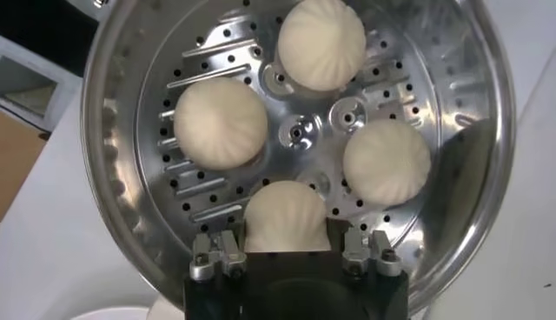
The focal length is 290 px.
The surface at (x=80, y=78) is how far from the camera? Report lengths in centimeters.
85.6 centimeters

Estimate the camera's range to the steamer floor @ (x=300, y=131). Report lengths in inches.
9.9 inches

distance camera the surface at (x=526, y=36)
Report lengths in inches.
18.1 inches

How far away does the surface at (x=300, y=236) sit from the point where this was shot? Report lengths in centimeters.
22.8 centimeters

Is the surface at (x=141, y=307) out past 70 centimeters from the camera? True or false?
false

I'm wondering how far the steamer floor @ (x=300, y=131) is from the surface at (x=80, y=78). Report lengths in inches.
35.3 inches

